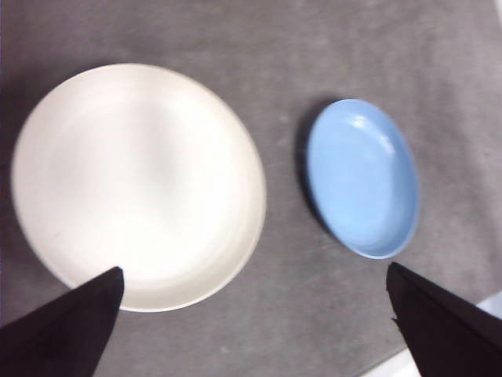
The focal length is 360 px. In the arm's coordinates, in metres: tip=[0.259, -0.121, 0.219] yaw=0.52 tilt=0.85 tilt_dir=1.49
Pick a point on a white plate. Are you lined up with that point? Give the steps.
White plate: at (137, 184)
Spot straight below the gripper: (123, 291)
Gap right in the image ≈ 0.001 m
Gap up in the image ≈ 0.088 m
Image right, in the arm's axes = (cos(yaw), sin(yaw)) = (cos(0.52), sin(0.52)) = (0.868, 0.497)
Image up, in the arm's axes = (-sin(yaw), cos(yaw)) = (-0.497, 0.868)
Move = gap right × image right + gap up × image up = 0.001 × (0.868, 0.497) + 0.088 × (-0.497, 0.868) = (-0.043, 0.077) m
Goal = tip + move = (0.259, -0.121) + (-0.043, 0.077) = (0.216, -0.044) m
Length of the move = √((-0.043)² + 0.077²) = 0.088 m
Lined up (within 0.02 m)? 0.088 ≥ 0.02, so no
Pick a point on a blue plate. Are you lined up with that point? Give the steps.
Blue plate: at (362, 180)
Spot straight below the gripper: (123, 291)
Gap right in the image ≈ 0.284 m
Gap up in the image ≈ 0.143 m
Image right, in the arm's axes = (cos(yaw), sin(yaw)) = (cos(0.52), sin(0.52)) = (0.868, 0.497)
Image up, in the arm's axes = (-sin(yaw), cos(yaw)) = (-0.497, 0.868)
Move = gap right × image right + gap up × image up = 0.284 × (0.868, 0.497) + 0.143 × (-0.497, 0.868) = (0.175, 0.265) m
Goal = tip + move = (0.259, -0.121) + (0.175, 0.265) = (0.434, 0.144) m
Length of the move = √(0.175² + 0.265²) = 0.318 m
Lined up (within 0.02 m)? 0.318 ≥ 0.02, so no
